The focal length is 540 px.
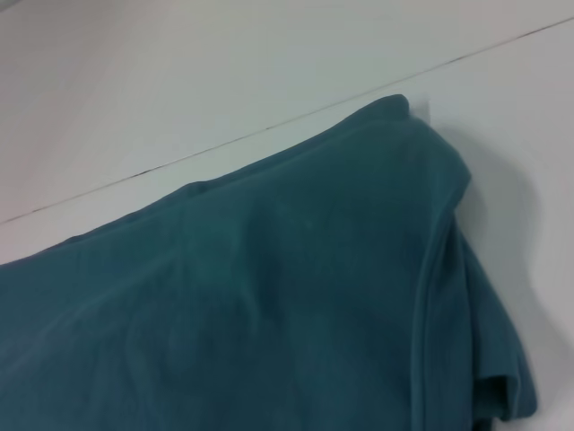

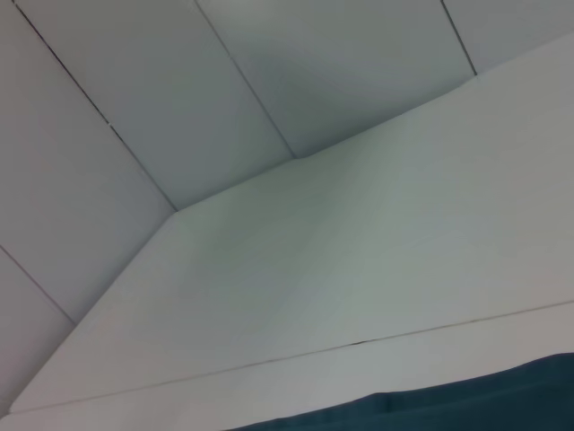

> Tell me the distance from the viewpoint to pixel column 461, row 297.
about 494 mm
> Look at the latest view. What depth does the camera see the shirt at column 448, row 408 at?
about 394 mm
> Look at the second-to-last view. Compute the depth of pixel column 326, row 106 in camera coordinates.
about 378 mm
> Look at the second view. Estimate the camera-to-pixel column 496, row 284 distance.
about 482 mm
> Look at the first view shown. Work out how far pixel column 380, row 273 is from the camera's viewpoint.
about 262 mm
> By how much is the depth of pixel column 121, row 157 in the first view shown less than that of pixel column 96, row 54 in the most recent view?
646 mm
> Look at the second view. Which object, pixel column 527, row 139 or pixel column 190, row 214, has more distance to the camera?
pixel column 190, row 214
